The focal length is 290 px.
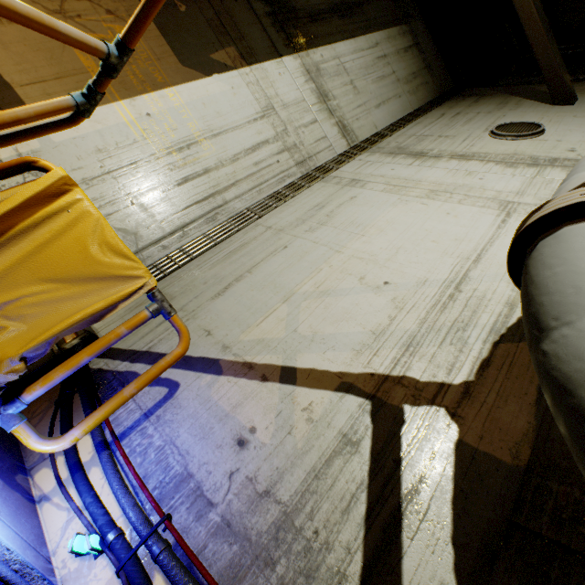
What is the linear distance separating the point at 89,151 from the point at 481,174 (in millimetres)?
5401

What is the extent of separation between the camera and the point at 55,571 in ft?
5.23

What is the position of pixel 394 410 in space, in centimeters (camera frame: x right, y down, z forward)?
(68, 79, 196)

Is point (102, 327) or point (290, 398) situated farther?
point (102, 327)

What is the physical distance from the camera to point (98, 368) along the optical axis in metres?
2.70

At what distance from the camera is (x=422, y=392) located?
2.02 m

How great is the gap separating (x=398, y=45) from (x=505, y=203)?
259 inches

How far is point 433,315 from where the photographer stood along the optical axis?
2.51 meters

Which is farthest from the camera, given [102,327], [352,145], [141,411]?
[352,145]

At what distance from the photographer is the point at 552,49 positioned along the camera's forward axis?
5.76m

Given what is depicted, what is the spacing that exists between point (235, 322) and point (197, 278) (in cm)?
101

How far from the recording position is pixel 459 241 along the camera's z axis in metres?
3.21

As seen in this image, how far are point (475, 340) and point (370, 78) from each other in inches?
276

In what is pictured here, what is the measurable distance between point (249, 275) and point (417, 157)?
3.98m

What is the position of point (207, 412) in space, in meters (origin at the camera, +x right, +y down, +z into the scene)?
(-0.63, 0.90, 2.18)

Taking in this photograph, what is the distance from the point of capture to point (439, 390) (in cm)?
201

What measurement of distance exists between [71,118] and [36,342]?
4.68 feet

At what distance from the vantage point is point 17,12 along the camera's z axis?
1194 mm

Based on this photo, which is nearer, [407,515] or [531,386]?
[407,515]

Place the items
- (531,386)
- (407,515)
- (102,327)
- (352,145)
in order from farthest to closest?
(352,145)
(102,327)
(531,386)
(407,515)

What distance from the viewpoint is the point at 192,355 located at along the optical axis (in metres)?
2.63

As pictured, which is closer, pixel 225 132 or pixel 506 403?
pixel 506 403

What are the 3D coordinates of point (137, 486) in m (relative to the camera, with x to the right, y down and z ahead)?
(-0.99, 1.25, 1.88)
